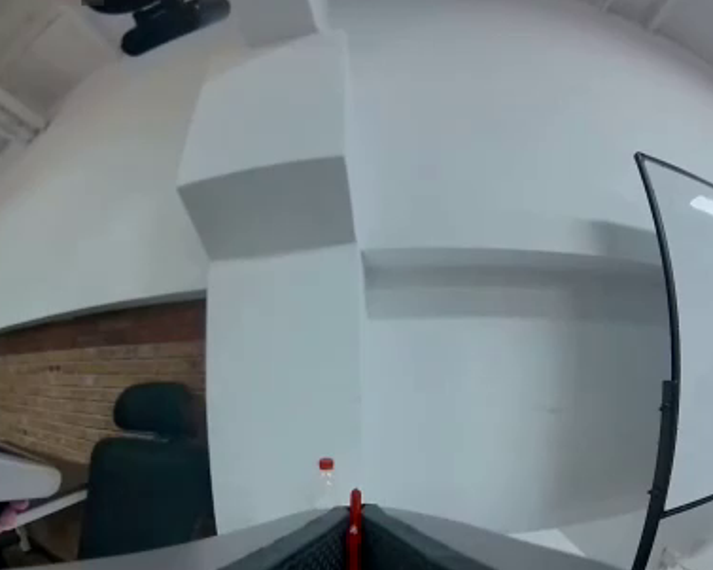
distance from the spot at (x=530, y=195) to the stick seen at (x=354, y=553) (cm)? 88.2 centimetres
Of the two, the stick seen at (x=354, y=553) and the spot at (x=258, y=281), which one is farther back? The spot at (x=258, y=281)
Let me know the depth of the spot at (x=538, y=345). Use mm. 751 millimetres
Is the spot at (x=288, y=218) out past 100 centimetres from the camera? No
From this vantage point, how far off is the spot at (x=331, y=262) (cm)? 69.0 centimetres
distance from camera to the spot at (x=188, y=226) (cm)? 83.2 centimetres
